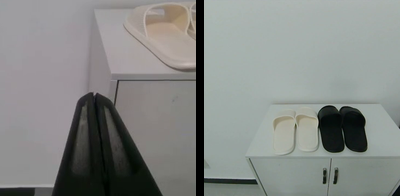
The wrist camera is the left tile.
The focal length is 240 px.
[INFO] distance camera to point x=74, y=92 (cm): 70.6
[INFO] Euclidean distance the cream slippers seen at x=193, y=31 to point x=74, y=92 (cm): 37.2
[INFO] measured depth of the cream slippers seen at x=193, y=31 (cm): 43.4
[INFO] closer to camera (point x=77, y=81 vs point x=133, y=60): point x=133, y=60
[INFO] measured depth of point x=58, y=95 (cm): 70.8
